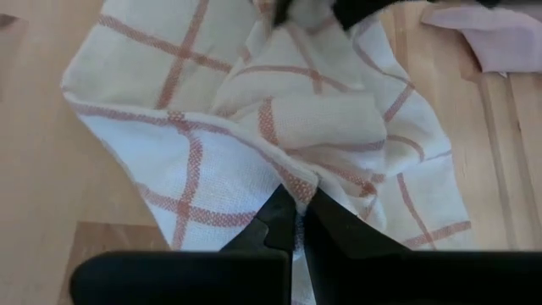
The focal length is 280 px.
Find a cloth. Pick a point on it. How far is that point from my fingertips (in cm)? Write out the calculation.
Where the fingertips would meet: pixel (297, 200), depth ≈ 10.9 cm
Cloth: pixel (232, 107), depth ≈ 16.3 cm
Forward = object depth − fingertip depth = 16.3 − 10.9 = 5.4 cm
Right of the fingertips ≈ -3.3 cm
Down from the fingertips ≈ -4.6 cm
Straight-line distance = √(forward² + right² + down²) = √(5.4² + (-3.3)² + (-4.6)²) = 7.8 cm
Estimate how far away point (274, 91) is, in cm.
16.3
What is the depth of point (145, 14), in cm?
16.7
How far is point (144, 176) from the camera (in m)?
0.143
